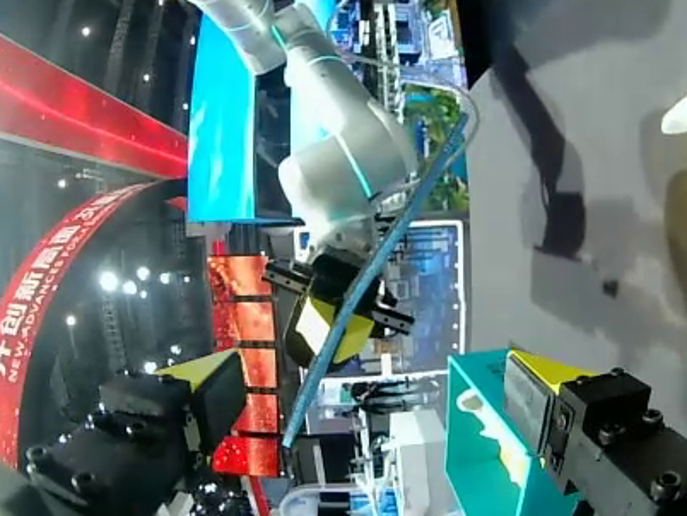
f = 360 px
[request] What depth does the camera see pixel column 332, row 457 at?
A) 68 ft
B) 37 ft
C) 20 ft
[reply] C
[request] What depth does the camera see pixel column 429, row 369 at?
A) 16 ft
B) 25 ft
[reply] A
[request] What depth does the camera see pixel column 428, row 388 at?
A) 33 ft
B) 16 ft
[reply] B
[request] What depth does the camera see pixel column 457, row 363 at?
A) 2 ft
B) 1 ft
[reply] A
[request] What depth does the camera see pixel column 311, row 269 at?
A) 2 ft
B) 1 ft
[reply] B
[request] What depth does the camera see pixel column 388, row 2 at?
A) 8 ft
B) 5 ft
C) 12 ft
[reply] A
